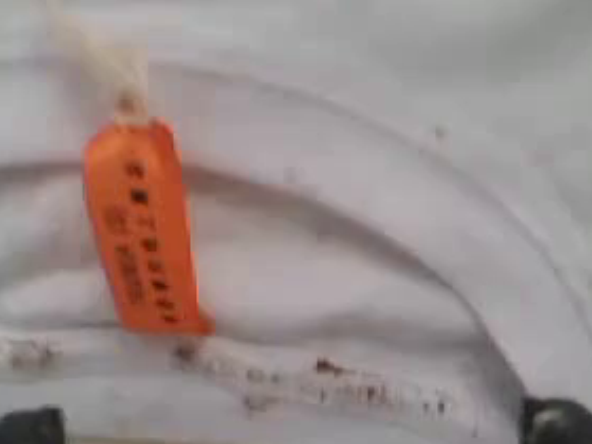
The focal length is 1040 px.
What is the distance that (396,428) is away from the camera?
212mm

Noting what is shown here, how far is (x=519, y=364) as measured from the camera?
0.674ft

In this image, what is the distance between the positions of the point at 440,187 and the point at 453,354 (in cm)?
3.6

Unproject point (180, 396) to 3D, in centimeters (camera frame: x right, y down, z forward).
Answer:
(-2.3, 3.5, 20.6)

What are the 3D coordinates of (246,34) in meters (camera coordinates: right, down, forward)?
(-0.009, -0.033, 0.182)

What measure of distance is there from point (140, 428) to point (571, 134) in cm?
10.2

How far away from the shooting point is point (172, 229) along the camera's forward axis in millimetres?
178

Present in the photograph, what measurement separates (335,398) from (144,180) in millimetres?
65

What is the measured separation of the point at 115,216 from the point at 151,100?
22 millimetres

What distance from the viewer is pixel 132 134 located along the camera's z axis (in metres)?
0.17

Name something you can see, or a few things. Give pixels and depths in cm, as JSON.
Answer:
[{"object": "collar", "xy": [242, 377], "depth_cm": 20.4}, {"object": "orange neck tag", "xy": [149, 229], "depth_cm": 17.6}]

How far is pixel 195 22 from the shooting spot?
18.0cm

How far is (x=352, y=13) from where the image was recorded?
0.599ft

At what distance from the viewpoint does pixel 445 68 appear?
18.7cm

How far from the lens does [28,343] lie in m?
0.20
